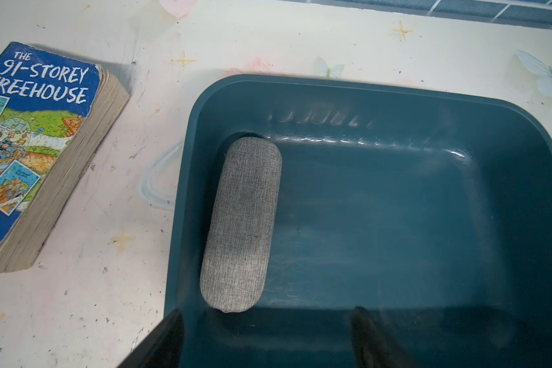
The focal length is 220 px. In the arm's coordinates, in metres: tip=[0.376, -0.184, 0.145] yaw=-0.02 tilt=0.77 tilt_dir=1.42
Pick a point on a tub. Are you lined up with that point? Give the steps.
Tub: pixel (367, 92)
Where the gripper would land if lowered straight down: (254, 283)
Error right in the picture ≈ 0.104 m
Error up in the picture ≈ 0.161 m
Picture right, in the arm's axes = (cos(yaw), sin(yaw)) = (cos(-0.02), sin(-0.02)) = (1.000, -0.020)
Picture up, in the arm's axes = (-sin(yaw), cos(yaw)) = (0.020, 1.000)
Move = error right · picture right + error up · picture up = 0.104 · (1.000, -0.020) + 0.161 · (0.020, 1.000) = (0.107, 0.159) m
Goal = tip + move = (0.376, -0.184) + (0.107, 0.159) = (0.483, -0.025) m
Distance to move = √(0.107² + 0.159²) = 0.192 m
Lined up (within 0.02 m)? 0.192 ≥ 0.02, so no
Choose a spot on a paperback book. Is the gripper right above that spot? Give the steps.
Paperback book: pixel (31, 141)
Where the gripper would land if lowered straight down: (254, 283)
Error right in the picture ≈ -0.214 m
Error up in the picture ≈ 0.121 m
Picture right, in the arm's axes = (cos(yaw), sin(yaw)) = (cos(-0.02), sin(-0.02)) = (1.000, -0.020)
Picture up, in the arm's axes = (-sin(yaw), cos(yaw)) = (0.020, 1.000)
Move = error right · picture right + error up · picture up = -0.214 · (1.000, -0.020) + 0.121 · (0.020, 1.000) = (-0.212, 0.125) m
Goal = tip + move = (0.376, -0.184) + (-0.212, 0.125) = (0.164, -0.059) m
Distance to move = √((-0.212)² + 0.125²) = 0.246 m
Lined up (within 0.02 m)? 0.246 ≥ 0.02, so no
